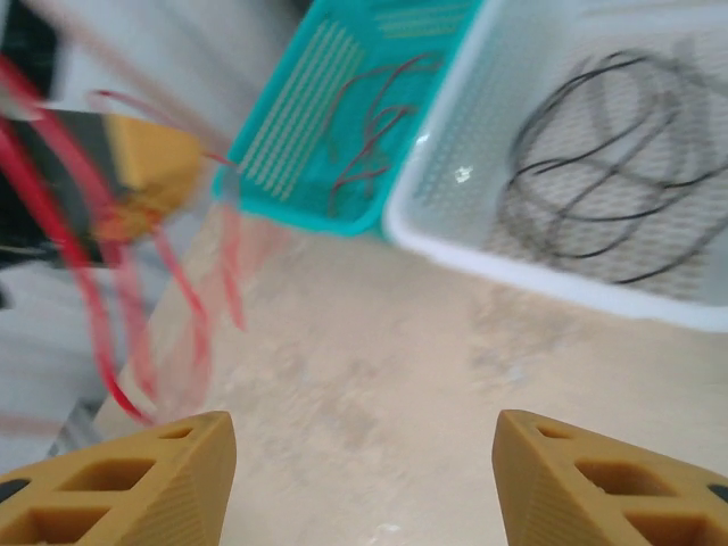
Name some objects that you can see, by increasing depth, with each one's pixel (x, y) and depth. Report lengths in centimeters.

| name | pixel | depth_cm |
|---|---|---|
| black cable | [673, 99] | 38.6 |
| white plastic basket | [441, 207] | 40.6 |
| teal plastic basket | [290, 152] | 59.3 |

